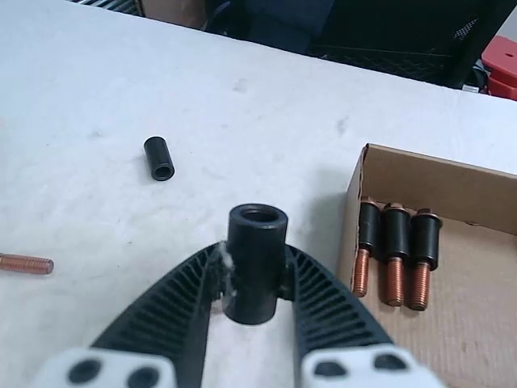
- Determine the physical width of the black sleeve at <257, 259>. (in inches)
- 0.9 in
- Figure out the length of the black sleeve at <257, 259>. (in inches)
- 1.7 in
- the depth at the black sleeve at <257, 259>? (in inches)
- 4.8 in
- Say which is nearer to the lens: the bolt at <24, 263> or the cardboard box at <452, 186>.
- the bolt
